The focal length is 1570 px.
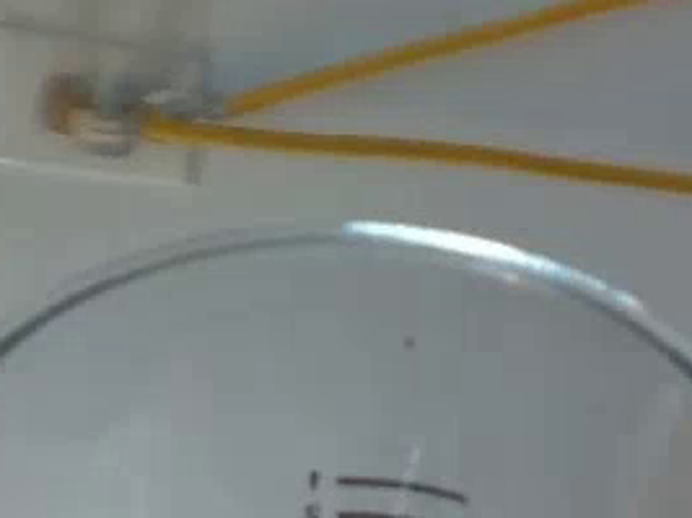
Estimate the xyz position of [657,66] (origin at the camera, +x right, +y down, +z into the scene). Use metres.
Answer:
(0.173, -0.108, 0.893)

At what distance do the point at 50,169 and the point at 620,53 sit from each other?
321 mm

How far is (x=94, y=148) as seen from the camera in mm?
814

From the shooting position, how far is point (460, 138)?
2.854 feet

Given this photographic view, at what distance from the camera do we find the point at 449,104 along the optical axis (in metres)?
0.866

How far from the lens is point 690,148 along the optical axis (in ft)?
2.967

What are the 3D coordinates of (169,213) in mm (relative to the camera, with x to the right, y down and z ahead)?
(-95, -25, 844)

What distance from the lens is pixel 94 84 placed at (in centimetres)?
82.5

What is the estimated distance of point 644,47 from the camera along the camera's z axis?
890 mm

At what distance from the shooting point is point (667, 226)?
0.909 m

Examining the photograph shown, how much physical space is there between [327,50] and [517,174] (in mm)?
127

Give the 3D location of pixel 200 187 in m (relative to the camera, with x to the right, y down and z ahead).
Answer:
(-0.078, -0.039, 0.846)

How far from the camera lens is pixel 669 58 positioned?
2.934ft

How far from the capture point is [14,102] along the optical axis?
2.677 feet
